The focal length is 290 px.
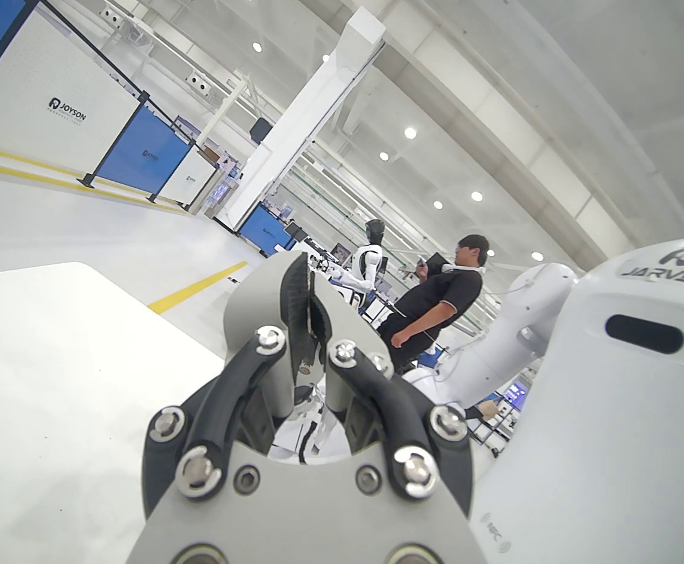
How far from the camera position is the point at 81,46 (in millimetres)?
1736

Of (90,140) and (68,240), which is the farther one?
(90,140)

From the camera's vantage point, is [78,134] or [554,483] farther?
[78,134]

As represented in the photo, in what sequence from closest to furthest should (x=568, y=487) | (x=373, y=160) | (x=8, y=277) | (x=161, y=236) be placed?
(x=568, y=487), (x=8, y=277), (x=161, y=236), (x=373, y=160)

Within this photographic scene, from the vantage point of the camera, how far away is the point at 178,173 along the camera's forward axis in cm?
405.8

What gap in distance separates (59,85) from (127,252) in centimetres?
133.2

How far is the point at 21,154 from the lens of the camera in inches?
73.25

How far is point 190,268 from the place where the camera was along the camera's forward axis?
9.461 feet

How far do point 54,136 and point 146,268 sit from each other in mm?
1372

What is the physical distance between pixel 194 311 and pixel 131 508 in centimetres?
216.1

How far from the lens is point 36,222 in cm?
154.4

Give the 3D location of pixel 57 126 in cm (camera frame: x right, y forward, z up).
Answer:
(-232.8, 199.1, 128.1)

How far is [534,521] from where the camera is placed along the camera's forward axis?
0.819 ft

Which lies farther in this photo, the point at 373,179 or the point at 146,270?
the point at 373,179

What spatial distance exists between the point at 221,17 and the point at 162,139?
4.915 m

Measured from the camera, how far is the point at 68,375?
35.2 cm

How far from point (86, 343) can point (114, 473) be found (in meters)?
0.228

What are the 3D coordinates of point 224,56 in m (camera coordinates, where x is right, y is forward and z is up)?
(-2.705, 6.139, 5.234)

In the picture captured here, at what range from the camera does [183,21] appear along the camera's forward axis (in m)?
5.804

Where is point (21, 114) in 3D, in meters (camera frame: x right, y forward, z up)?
(-2.295, 1.661, 1.209)

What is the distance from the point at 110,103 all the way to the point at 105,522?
3.373m

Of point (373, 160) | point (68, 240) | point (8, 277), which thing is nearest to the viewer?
point (8, 277)

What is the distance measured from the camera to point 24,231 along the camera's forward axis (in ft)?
4.571
